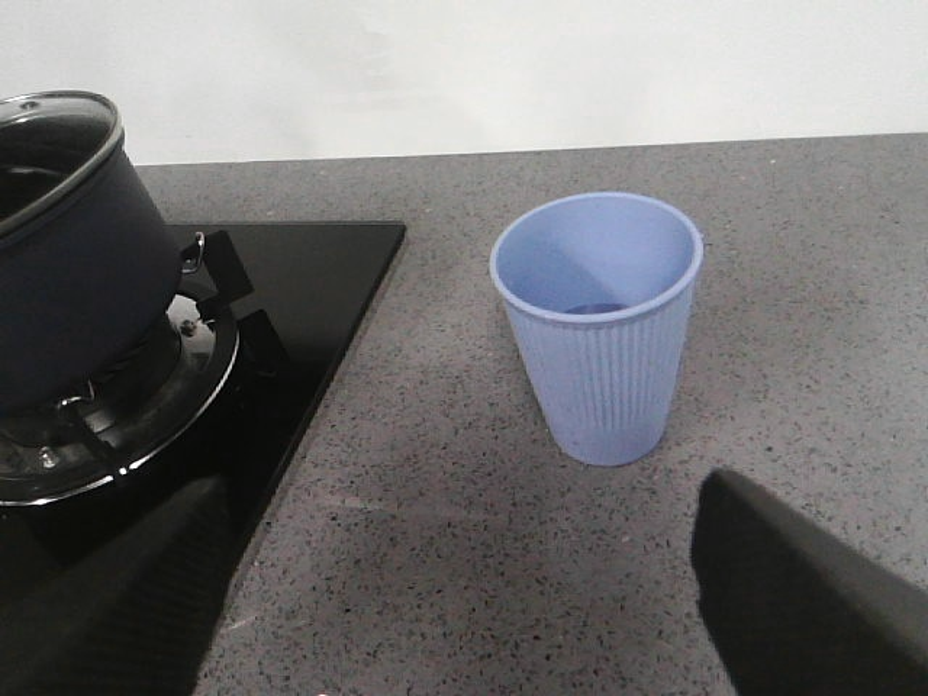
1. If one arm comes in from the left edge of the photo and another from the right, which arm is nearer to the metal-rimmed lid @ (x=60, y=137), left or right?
Left.
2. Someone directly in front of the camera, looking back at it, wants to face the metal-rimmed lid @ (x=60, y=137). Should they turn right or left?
Right.
